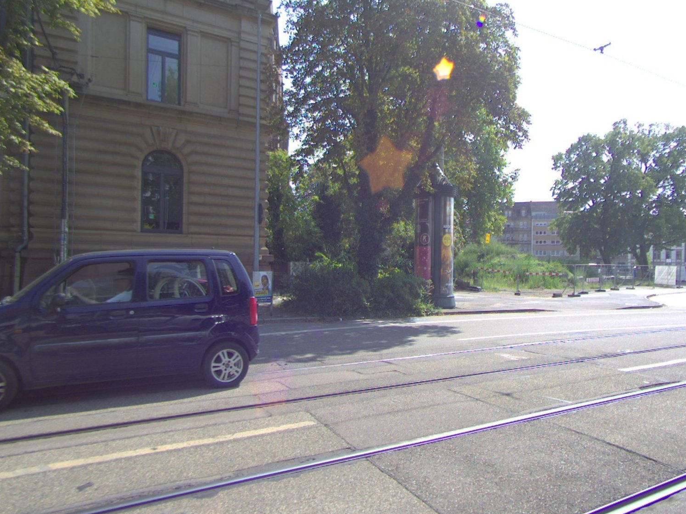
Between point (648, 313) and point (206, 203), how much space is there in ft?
51.9

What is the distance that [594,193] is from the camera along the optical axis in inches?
2269

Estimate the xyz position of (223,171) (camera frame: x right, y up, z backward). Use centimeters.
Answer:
(-480, 328, -1832)

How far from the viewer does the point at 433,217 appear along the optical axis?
16.5m

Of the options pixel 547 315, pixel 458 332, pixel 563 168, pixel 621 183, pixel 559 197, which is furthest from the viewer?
pixel 559 197

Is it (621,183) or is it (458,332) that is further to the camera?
(621,183)

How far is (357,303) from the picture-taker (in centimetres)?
1400

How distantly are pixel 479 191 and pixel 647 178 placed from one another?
3124 centimetres

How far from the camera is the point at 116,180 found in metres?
16.4

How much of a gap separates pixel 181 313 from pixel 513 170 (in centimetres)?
3495

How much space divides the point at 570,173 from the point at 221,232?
56.8 meters

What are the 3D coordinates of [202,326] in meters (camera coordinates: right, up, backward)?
(-1.68, -0.79, -5.39)

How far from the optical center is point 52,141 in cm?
1551

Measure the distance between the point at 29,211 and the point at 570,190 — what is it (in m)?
64.3

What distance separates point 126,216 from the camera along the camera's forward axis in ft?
54.5

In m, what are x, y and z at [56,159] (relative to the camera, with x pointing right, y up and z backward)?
(-9.71, 3.17, -15.54)

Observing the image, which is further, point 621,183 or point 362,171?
point 621,183

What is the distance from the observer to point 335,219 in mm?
25331

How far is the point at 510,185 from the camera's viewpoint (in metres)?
39.2

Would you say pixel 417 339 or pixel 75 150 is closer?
pixel 417 339

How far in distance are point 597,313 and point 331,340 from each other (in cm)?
1018

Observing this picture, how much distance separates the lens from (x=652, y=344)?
27.0ft

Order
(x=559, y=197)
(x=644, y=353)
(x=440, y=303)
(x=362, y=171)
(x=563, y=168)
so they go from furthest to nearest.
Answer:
(x=559, y=197) > (x=563, y=168) > (x=440, y=303) > (x=362, y=171) > (x=644, y=353)
